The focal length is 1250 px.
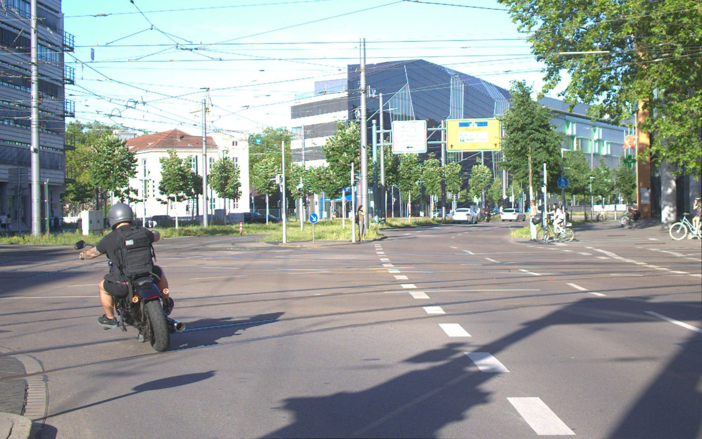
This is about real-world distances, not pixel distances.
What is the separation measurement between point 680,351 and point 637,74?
145 feet

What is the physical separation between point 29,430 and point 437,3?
17414 mm

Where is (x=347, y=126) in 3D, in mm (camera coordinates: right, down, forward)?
(-45, -5083, 71917)

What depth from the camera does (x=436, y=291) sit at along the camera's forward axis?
71.4 ft

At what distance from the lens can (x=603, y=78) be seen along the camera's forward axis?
183ft

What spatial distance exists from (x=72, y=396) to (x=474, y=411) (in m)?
3.29

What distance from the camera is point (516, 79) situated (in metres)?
50.2

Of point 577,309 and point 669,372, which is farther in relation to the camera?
point 577,309

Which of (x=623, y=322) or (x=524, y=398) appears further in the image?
(x=623, y=322)

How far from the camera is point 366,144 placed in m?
71.5

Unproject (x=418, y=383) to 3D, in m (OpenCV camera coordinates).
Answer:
(0.60, 1.44, 10.75)

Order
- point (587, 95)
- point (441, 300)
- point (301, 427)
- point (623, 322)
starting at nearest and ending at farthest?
point (301, 427) < point (623, 322) < point (441, 300) < point (587, 95)

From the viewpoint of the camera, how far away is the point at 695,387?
10427 millimetres

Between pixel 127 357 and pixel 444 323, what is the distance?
15.2 ft

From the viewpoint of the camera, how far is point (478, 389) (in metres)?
10.4

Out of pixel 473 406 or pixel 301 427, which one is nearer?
pixel 301 427

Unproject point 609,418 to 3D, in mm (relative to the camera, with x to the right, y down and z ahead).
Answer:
(1871, 1448, 8980)

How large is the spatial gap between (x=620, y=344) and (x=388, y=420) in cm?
537

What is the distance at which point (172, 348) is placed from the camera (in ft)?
41.4

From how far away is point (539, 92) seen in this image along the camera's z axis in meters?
62.3

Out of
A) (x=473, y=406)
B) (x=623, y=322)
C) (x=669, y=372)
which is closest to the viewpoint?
(x=473, y=406)

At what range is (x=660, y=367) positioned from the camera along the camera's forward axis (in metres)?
11.6

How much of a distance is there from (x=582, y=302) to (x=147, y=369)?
366 inches
